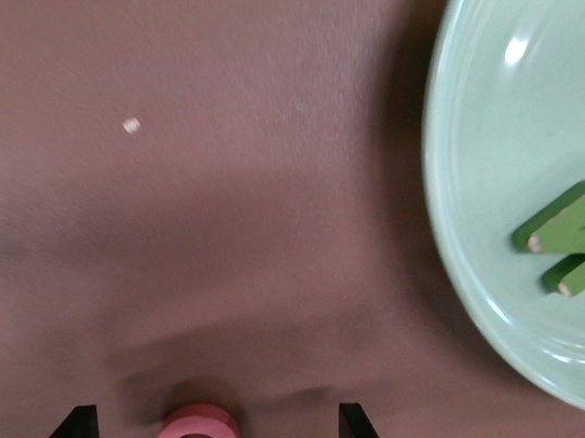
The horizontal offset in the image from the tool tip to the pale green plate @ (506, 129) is 10 cm to the right.
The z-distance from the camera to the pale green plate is 13 cm.
